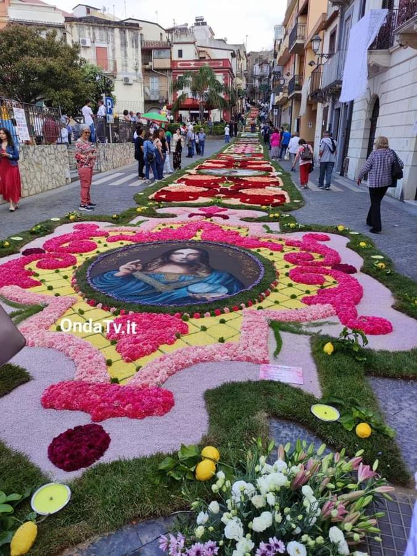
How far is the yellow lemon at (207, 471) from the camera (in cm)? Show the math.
Endpoints: (205, 459), (205, 481)
Physical size: about 12.7 cm
Apparent size = 481 - 459 = 22 px
Focal length: about 410 px
Depth = focal length * physical size / apparent size = 410 * 12.7 / 22 = 236.7 cm
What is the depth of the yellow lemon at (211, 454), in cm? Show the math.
Endpoints: (201, 454), (219, 454)
Physical size: about 11.3 cm
Apparent size = 219 - 201 = 18 px
Depth = focal length * physical size / apparent size = 410 * 11.3 / 18 = 257.4 cm
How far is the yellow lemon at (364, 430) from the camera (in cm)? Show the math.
Endpoints: (355, 430), (372, 430)
Physical size: about 11.3 cm
Apparent size = 372 - 355 = 17 px
Depth = focal length * physical size / apparent size = 410 * 11.3 / 17 = 272.5 cm
